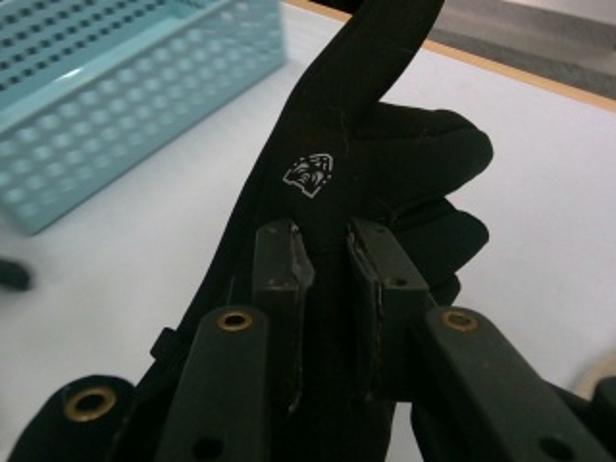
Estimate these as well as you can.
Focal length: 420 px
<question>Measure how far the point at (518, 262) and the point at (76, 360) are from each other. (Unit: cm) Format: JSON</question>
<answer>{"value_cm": 25.9}</answer>
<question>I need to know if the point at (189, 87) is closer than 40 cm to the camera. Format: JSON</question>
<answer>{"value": true}</answer>
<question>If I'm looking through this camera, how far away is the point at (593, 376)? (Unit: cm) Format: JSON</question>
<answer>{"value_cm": 20.1}</answer>
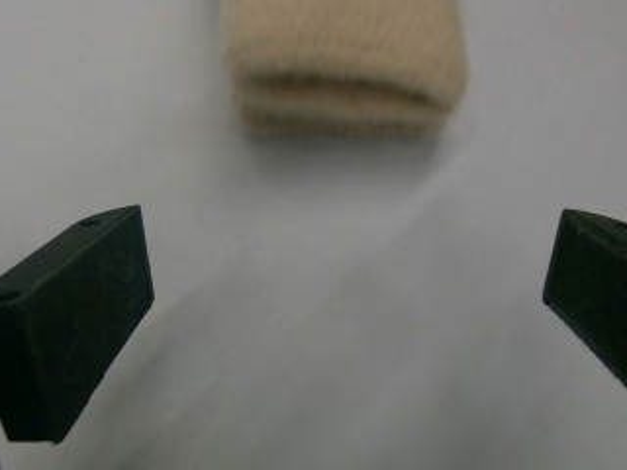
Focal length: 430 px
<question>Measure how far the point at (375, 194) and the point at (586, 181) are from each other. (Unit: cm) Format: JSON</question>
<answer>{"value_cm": 8.0}</answer>
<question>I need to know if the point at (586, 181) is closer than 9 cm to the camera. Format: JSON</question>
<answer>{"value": false}</answer>
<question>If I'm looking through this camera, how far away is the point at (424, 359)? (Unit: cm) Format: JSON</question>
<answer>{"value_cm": 12.0}</answer>
